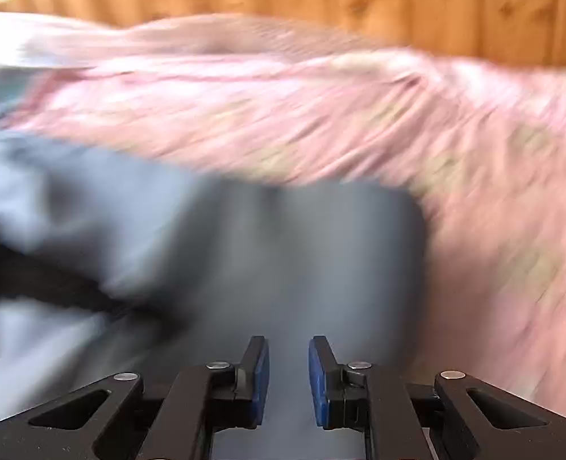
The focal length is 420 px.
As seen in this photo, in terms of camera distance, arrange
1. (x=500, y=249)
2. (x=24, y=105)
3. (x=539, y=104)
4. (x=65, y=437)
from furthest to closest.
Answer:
(x=24, y=105)
(x=539, y=104)
(x=500, y=249)
(x=65, y=437)

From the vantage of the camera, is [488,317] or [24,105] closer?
[488,317]

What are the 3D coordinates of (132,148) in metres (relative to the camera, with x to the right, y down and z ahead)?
(-0.174, -0.097, 0.466)

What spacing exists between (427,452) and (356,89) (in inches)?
18.30

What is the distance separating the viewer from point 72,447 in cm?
5.8

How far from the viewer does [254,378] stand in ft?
0.32

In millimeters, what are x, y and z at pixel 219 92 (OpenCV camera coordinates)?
(-78, -172, 507)

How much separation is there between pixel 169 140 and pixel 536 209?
384 mm

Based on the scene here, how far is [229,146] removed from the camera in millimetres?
436

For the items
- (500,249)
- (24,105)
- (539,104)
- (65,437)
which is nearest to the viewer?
(65,437)

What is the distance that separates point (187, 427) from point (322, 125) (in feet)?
1.34

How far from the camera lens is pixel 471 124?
418mm

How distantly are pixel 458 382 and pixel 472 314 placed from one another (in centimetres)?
19.1

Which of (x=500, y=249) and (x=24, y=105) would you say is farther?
(x=24, y=105)

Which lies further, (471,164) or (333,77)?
(333,77)

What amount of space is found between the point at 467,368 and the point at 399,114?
0.31 m

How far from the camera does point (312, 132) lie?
440mm

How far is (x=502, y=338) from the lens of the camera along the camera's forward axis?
0.777 ft

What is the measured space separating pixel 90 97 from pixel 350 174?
437mm

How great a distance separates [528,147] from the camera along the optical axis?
1.271 feet

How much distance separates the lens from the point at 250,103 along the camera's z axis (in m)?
0.50

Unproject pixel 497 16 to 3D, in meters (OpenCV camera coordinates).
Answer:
(0.233, -0.242, 0.384)

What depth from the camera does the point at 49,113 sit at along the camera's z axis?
588mm
